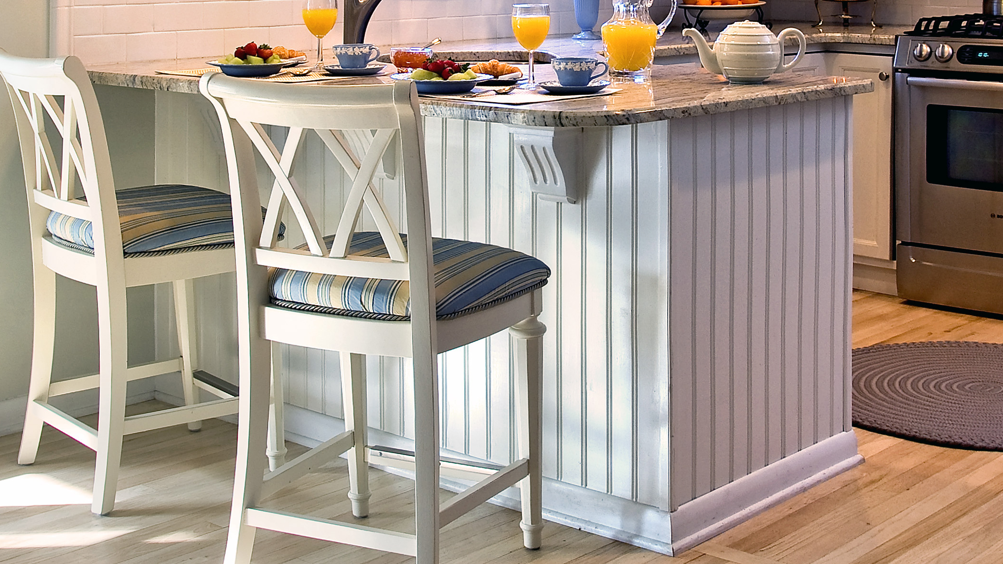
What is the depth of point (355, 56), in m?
3.428
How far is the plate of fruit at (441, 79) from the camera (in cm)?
302.3
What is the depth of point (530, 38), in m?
3.299
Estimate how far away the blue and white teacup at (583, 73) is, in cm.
298.4
